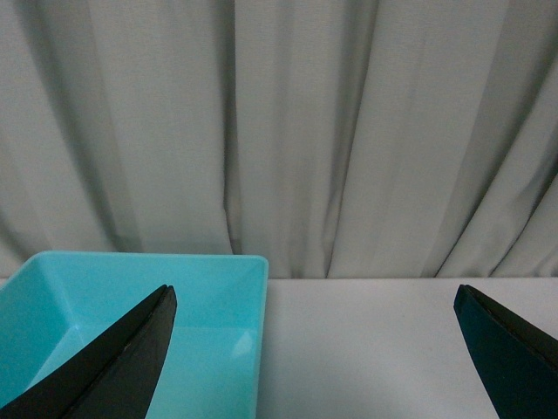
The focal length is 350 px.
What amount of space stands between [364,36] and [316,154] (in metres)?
0.119

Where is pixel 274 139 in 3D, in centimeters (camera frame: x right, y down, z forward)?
(-0.5, -7.6, 35.4)

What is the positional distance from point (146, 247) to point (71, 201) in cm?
10.1

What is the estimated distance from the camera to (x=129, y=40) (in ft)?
0.970

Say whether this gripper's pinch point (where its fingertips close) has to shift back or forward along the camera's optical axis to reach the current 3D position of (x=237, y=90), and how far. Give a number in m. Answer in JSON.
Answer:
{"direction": "forward", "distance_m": 0.219}

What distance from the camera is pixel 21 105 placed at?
320 mm

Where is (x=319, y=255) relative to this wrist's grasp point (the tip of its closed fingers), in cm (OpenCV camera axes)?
(4.5, 3.2, 35.9)

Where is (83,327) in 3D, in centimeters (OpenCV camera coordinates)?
(-22.8, 13.2, 40.2)

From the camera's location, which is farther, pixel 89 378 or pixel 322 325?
pixel 322 325

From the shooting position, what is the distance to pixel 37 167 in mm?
358

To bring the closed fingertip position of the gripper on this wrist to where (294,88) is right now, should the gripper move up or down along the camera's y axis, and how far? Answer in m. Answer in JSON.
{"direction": "up", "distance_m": 0.139}

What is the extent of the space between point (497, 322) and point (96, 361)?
9.0 cm

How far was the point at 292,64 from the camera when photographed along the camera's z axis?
0.313 meters

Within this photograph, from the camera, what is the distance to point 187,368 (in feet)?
1.184

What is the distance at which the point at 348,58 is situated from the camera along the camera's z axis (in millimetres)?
328

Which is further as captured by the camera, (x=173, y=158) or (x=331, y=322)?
(x=331, y=322)

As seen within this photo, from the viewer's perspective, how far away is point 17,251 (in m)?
0.452

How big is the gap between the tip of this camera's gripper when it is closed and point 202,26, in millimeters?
275

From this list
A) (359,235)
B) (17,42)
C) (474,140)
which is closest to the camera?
(17,42)

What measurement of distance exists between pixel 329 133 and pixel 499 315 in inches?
11.65

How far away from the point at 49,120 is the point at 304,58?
0.811 ft

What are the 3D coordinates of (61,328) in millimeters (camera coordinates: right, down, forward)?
(-244, 128, 387)

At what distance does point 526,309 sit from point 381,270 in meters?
0.186

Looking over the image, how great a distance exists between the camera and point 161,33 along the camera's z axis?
29.2 cm

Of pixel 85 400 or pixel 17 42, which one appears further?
pixel 17 42

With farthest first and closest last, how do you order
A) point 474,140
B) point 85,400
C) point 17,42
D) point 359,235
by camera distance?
point 359,235, point 474,140, point 17,42, point 85,400

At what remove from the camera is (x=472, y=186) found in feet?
1.324
